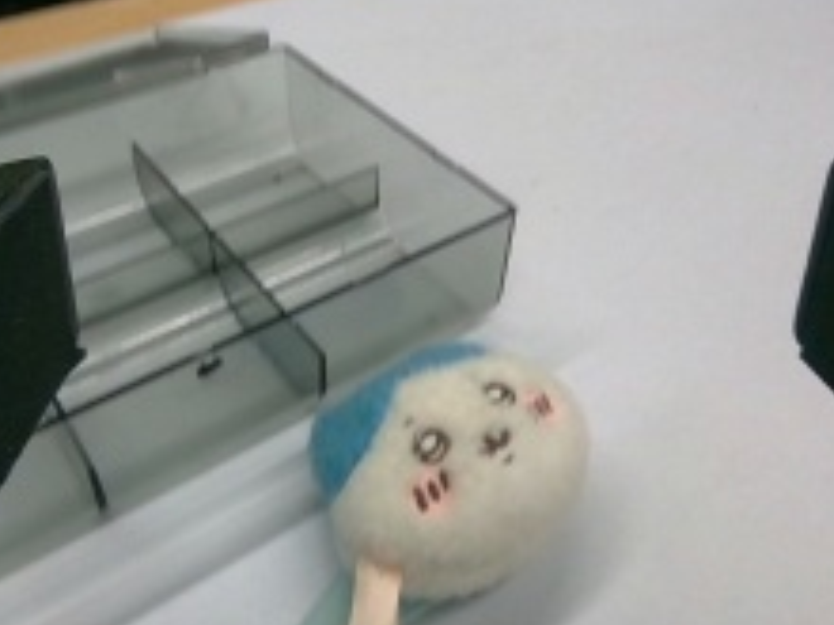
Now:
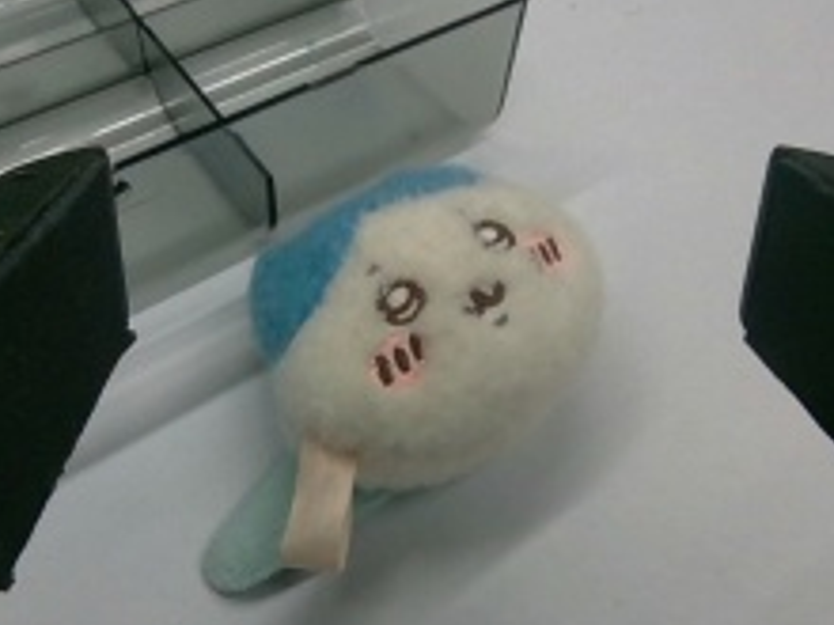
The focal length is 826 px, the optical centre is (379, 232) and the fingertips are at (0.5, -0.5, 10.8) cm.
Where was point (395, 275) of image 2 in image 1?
[425, 426]
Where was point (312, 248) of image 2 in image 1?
[360, 407]
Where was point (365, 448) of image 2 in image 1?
[408, 562]
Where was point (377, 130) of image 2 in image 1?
[403, 316]
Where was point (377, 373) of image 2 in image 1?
[415, 501]
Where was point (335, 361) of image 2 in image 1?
[382, 493]
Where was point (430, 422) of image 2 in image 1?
[458, 538]
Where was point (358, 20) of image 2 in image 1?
[380, 227]
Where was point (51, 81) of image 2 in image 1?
[133, 282]
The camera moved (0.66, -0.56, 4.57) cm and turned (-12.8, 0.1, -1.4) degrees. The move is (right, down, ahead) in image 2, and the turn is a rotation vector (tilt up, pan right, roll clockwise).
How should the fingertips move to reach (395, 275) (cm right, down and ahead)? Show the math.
Match in image 1: (425, 426)
Lens distortion: small
With the camera's turn undone = (425, 426) rotated by (12.8, -0.1, 1.4) degrees = (420, 239)
Parallax in y = 239 - 275 = -36 px
Pixels from centre = 239 - 232 = 7 px
Depth = (focal length · move down - pixels from centre · move ahead) / parallax = (826 · (-0.56) - 7 · 4.57) / (-36) = (-462.56 - 31.99) / (-36) = -494.55 / (-36) = 13.7 cm
Right of the camera = (x - centre x) · depth / focal length = (395 - 379) · 13.7 / 826 = 0.3 cm
Down from the camera = (y - centre y) · depth / focal length = (275 - 232) · 13.7 / 826 = 0.7 cm
Offset = (right, down, depth) - fingertips = (0.3, 0.7, 13.7) - (0.5, -0.5, 10.8) = (-0.2, 1.2, 2.9) cm
Would closing now pinch that exact spot? no
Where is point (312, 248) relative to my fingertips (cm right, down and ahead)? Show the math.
Match in image 1: (360, 407)
Lens distortion: small
With the camera's turn undone = (360, 407) rotated by (12.8, -0.1, 1.4) degrees = (357, 219)
Parallax in x = 357 - 312 = 45 px
Pixels from centre = 357 - 379 = -22 px
Depth = (focal length · move right - pixels from centre · move ahead) / parallax = (826 · 0.66 - (-22) · 4.57) / 45 = (545.16 - (-100.54)) / 45 = 645.7 / 45 = 14.3 cm
Right of the camera = (x - centre x) · depth / focal length = (312 - 379) · 14.3 / 826 = -1.2 cm
Down from the camera = (y - centre y) · depth / focal length = (248 - 232) · 14.3 / 826 = 0.3 cm
Offset = (right, down, depth) - fingertips = (-1.2, 0.3, 14.3) - (0.5, -0.5, 10.8) = (-1.7, 0.8, 3.5) cm
Would closing now pinch that exact spot? no
